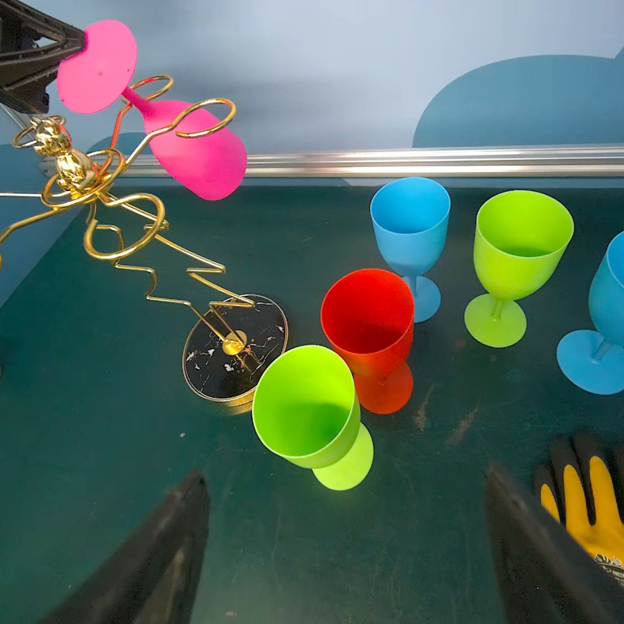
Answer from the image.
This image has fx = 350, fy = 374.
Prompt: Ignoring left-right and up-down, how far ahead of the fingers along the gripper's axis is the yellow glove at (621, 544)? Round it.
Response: 10 centimeters.

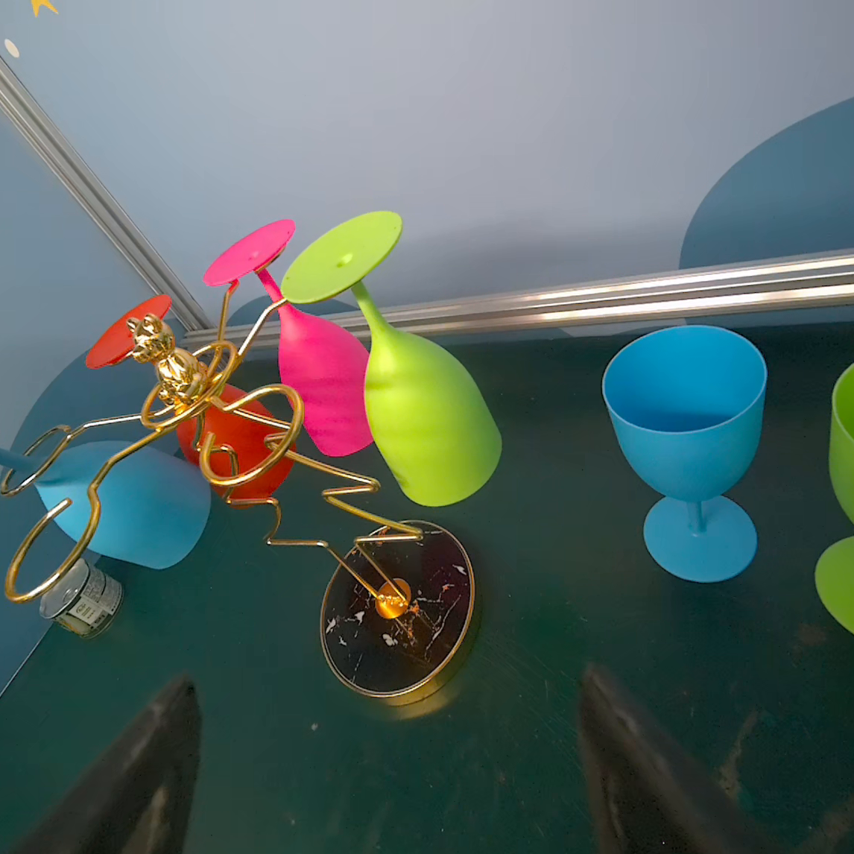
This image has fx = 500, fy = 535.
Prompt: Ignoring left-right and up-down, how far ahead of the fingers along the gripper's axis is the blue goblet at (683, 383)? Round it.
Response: 25 centimeters.

